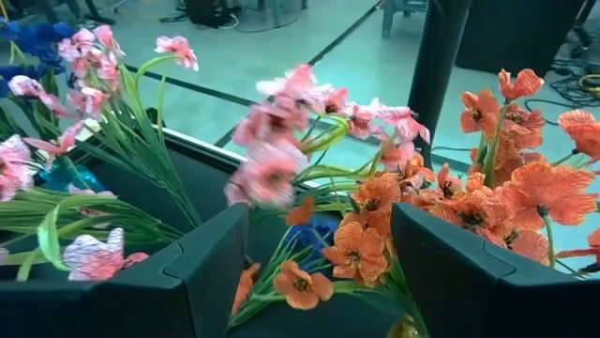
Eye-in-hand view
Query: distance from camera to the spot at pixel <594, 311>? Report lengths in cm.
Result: About 4.2 cm.
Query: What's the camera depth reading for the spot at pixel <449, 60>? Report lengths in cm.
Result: About 112.5 cm.
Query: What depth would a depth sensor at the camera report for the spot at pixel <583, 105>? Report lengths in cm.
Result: About 188.6 cm.
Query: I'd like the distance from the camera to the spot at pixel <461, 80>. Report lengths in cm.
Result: About 221.1 cm.
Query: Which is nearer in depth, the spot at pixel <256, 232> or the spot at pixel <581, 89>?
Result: The spot at pixel <256, 232>.
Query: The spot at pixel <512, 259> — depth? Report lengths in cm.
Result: About 6.5 cm.
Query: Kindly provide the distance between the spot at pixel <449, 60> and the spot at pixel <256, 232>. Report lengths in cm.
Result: About 101.8 cm.
